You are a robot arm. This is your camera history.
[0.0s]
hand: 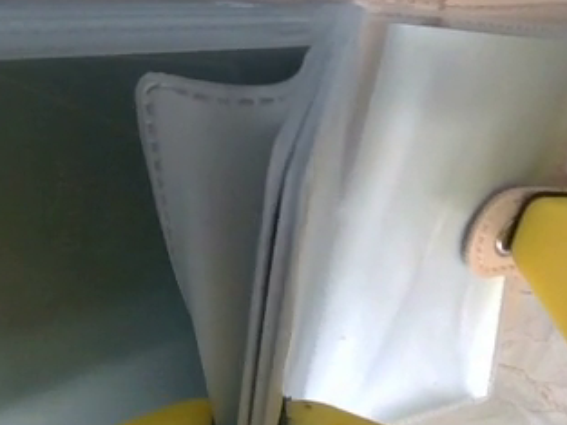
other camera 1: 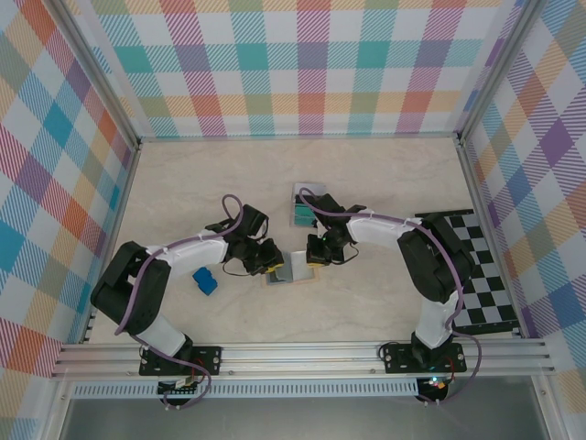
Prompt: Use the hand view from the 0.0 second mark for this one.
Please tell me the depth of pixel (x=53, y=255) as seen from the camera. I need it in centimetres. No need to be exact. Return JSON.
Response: {"value_cm": 10}

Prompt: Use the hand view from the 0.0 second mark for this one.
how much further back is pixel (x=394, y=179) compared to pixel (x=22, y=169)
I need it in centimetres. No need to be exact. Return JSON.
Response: {"value_cm": 5}

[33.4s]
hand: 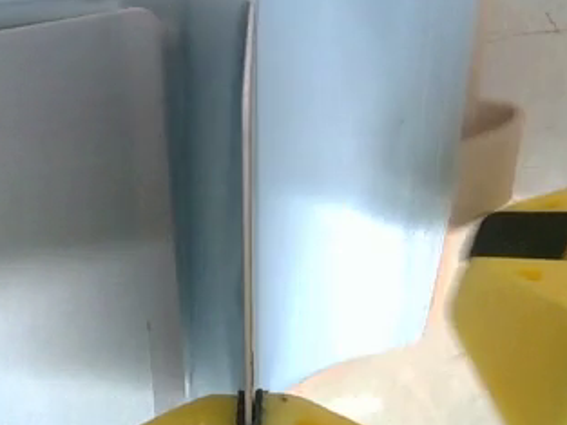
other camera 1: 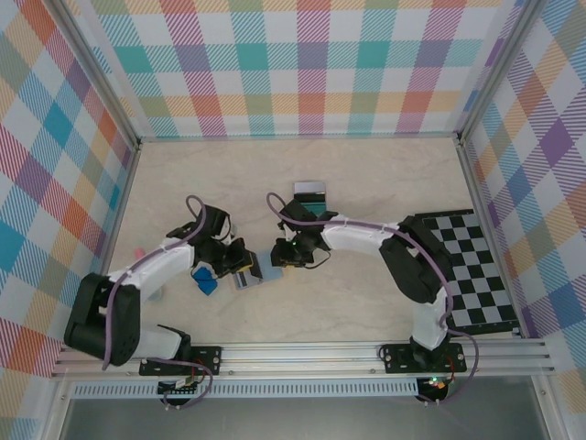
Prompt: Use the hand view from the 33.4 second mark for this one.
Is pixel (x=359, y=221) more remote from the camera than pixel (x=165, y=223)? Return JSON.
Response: {"value": true}

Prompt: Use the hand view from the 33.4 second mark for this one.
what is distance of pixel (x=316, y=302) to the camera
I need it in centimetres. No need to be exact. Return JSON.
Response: {"value_cm": 15}

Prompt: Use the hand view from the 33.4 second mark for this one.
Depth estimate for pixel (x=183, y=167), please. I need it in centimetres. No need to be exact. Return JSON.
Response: {"value_cm": 13}

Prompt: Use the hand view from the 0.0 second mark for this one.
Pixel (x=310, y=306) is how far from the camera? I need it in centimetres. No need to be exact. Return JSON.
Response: {"value_cm": 14}

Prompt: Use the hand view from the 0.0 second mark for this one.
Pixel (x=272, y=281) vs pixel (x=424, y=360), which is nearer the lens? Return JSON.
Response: {"value": "pixel (x=272, y=281)"}

